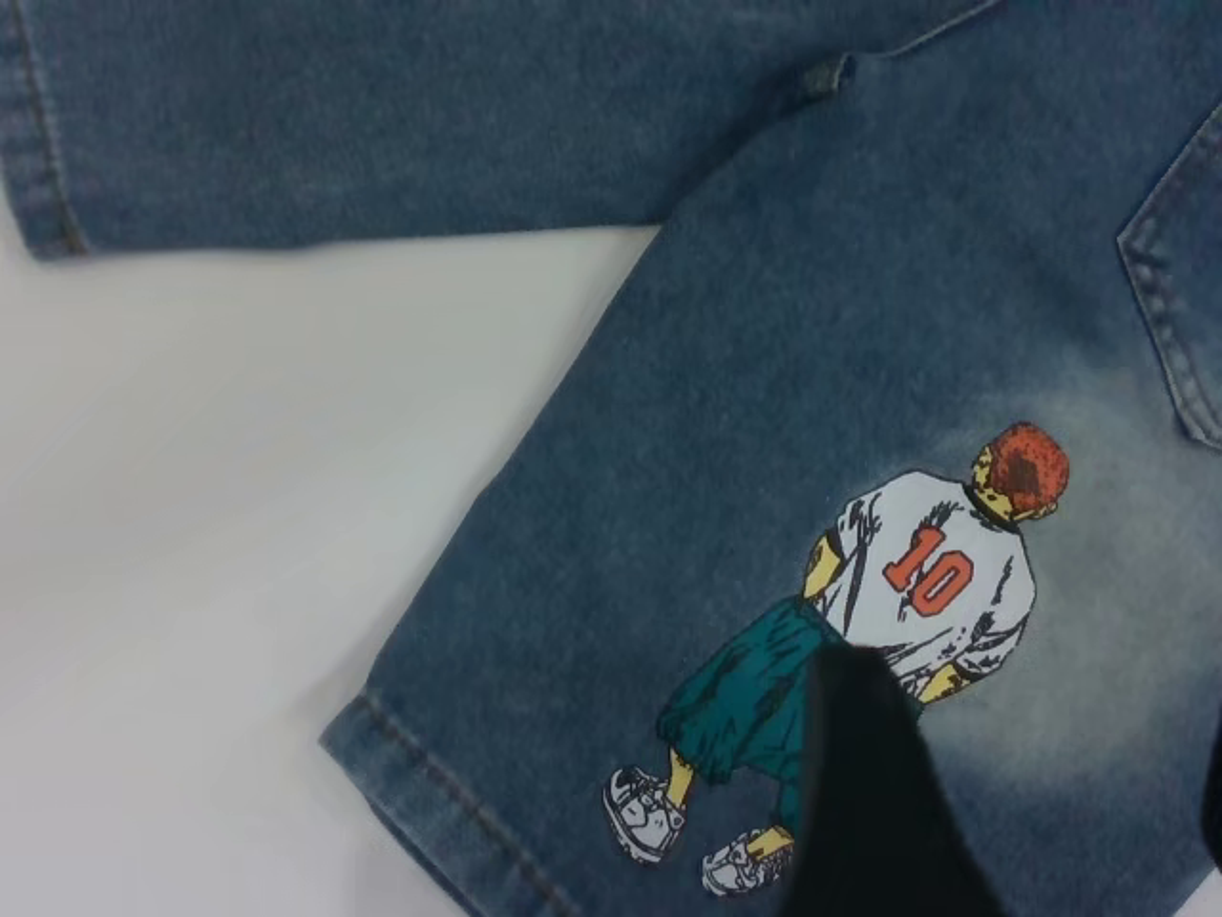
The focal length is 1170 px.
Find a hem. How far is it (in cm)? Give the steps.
Location: (434, 816)
Endpoints: (416, 858), (476, 798)
Span in the image = sqrt((476 - 416)**2 + (858 - 798)**2) = 85 px
Real span ~ 2.3 cm
Depth = focal length * real span / span in the image = 1170 * 2.3 / 85 = 31.7 cm
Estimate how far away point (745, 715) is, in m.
0.328
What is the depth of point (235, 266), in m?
0.348
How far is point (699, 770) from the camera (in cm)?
32.7
